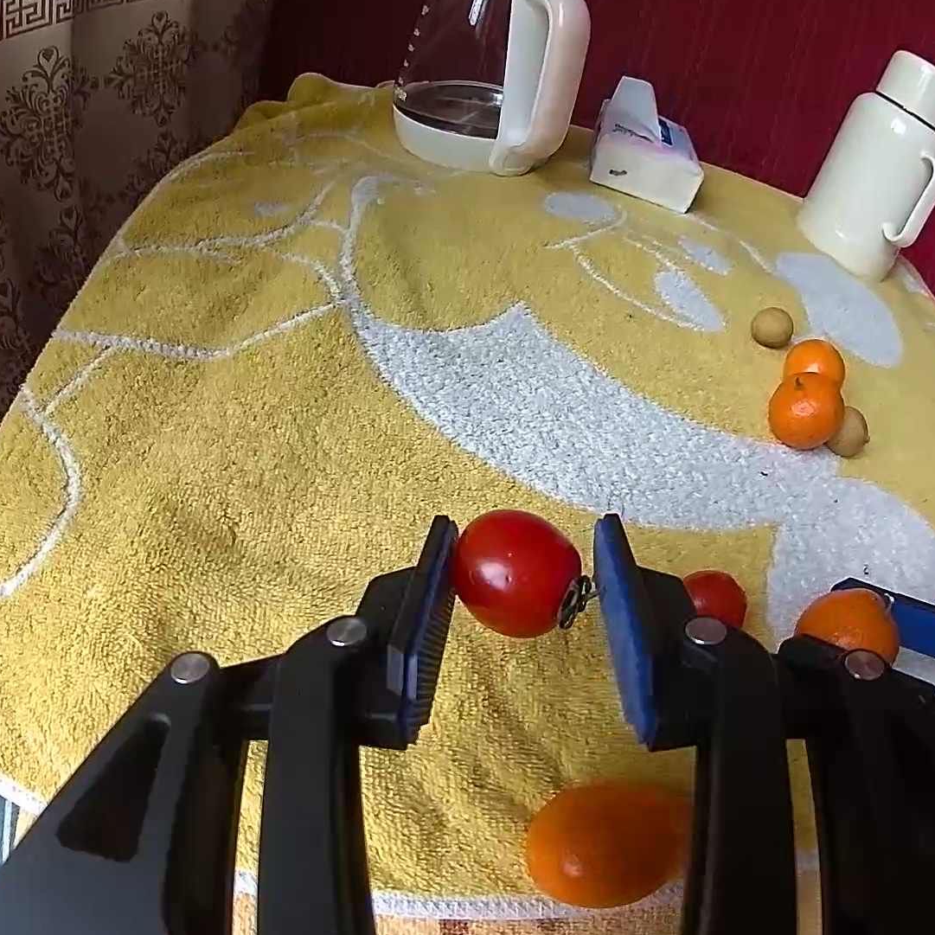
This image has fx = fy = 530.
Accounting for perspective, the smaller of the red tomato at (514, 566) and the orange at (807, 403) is the red tomato.
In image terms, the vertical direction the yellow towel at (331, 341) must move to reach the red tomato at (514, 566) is down.
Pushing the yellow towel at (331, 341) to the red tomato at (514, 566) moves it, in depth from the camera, closer
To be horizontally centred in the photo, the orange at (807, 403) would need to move left.
